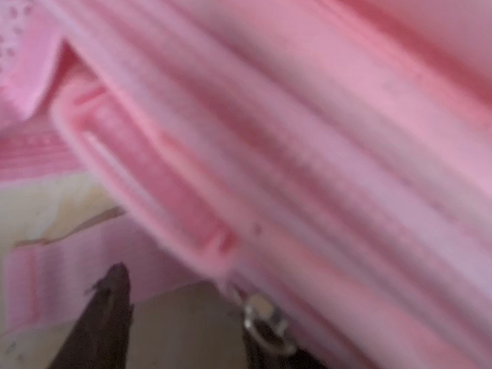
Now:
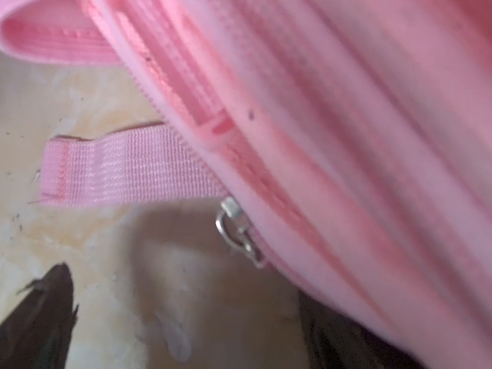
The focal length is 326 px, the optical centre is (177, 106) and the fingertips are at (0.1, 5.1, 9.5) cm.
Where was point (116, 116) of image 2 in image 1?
[93, 197]
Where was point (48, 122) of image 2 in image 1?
[25, 221]
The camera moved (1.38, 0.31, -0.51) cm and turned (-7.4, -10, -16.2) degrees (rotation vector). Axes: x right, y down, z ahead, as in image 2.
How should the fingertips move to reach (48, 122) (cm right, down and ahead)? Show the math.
In image 1: (25, 221)
Lens distortion: small
Corrected for the turn = (25, 221) rotated by (7.4, 10, 16.2) degrees = (75, 135)
Disparity in x = 75 - 48 = 27 px
Pixels from centre = 75 - 177 = -102 px
Depth = (focal length * move right - pixels from centre * move ahead) / disparity = (326 * 1.38 - (-102) * (-0.51)) / 27 = (449.88 - 52.02) / 27 = 397.86 / 27 = 14.7 cm
Right of the camera = (x - centre x) * depth / focal length = (48 - 177) * 14.7 / 326 = -5.8 cm
Down from the camera = (y - centre y) * depth / focal length = (122 - 106) * 14.7 / 326 = 0.7 cm
From the fingertips = (right, down, depth) - fingertips = (-5.8, 0.7, 14.7) - (0.1, 5.1, 9.5) = (-5.9, -4.4, 5.2) cm
Between the fingers? no
